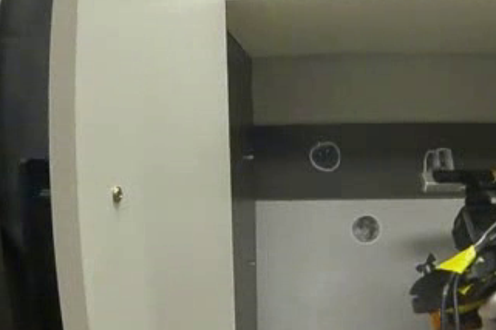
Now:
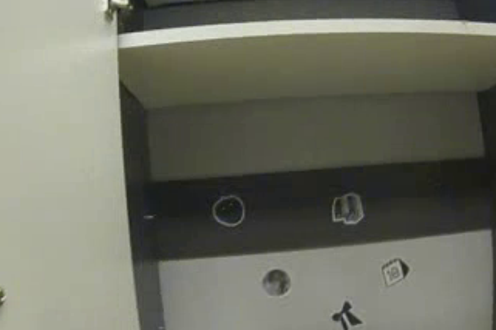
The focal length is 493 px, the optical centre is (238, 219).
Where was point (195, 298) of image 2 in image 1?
[287, 237]
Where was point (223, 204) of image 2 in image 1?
[320, 150]
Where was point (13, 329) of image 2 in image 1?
[119, 225]
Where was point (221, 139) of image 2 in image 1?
[324, 90]
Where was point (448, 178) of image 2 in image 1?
out of view
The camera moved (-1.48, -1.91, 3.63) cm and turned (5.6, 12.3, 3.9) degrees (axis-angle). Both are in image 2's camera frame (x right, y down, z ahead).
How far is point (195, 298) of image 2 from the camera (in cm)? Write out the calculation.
Same point in image 1: (287, 237)
Lens distortion: too large to triangulate
Depth by eye ≈ 64.2 cm
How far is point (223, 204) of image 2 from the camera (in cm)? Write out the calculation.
Same point in image 1: (320, 150)
Lens distortion: too large to triangulate
Depth by eye ≈ 64.5 cm
